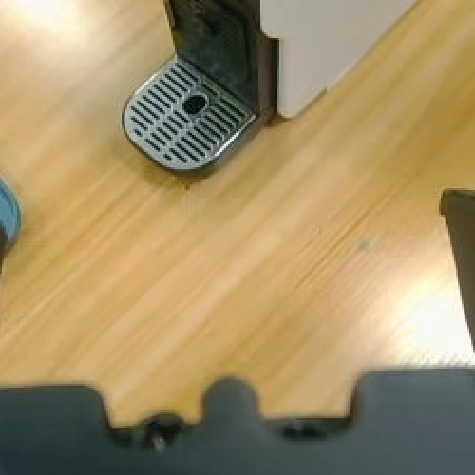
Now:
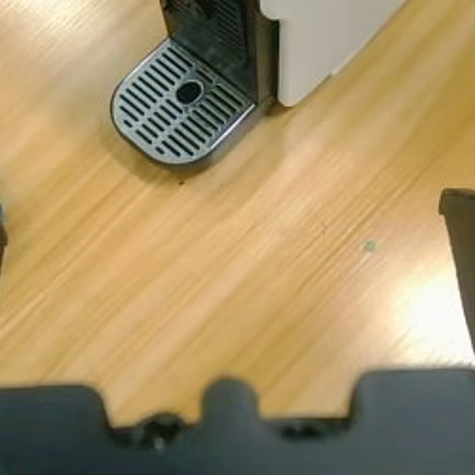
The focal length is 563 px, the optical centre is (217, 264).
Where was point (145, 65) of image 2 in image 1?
[154, 79]
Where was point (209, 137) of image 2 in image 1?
[214, 145]
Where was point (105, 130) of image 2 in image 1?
[116, 138]
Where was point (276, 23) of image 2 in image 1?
[275, 41]
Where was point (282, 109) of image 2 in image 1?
[281, 120]
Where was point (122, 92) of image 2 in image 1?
[133, 103]
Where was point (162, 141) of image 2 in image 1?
[170, 149]
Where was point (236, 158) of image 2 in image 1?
[238, 165]
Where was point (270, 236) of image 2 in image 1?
[270, 237]
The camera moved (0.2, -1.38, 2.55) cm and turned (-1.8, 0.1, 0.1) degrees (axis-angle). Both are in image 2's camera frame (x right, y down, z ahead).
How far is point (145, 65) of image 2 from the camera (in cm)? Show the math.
Same point in image 1: (154, 79)
Lens distortion: small
With the camera's turn undone = (154, 79) rotated by (1.8, -0.1, -0.1) degrees = (152, 59)
Disparity in x = 152 - 145 = 7 px, too small to triangulate
Depth by eye ≈ 38.7 cm
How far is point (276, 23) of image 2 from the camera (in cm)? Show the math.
Same point in image 1: (275, 41)
Lens distortion: small
With the camera's turn undone = (275, 41) rotated by (1.8, -0.1, -0.1) degrees = (274, 20)
Disparity in y = 20 - 23 = -3 px, too small to triangulate
Depth by eye ≈ 30.8 cm
